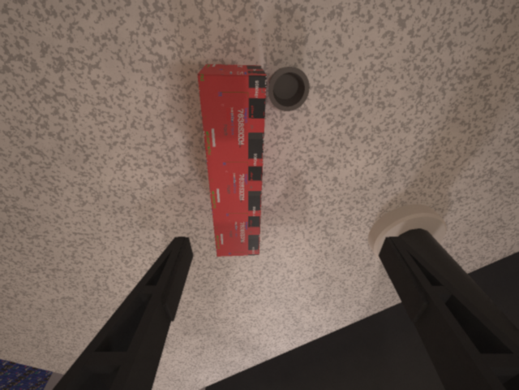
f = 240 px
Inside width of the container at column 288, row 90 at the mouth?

25 mm

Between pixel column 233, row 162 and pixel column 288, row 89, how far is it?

80 mm

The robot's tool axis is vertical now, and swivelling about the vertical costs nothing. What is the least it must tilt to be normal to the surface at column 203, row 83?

1 deg

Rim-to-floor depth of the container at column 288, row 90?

16 mm

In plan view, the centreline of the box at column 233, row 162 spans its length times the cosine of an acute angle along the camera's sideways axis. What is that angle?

88 deg

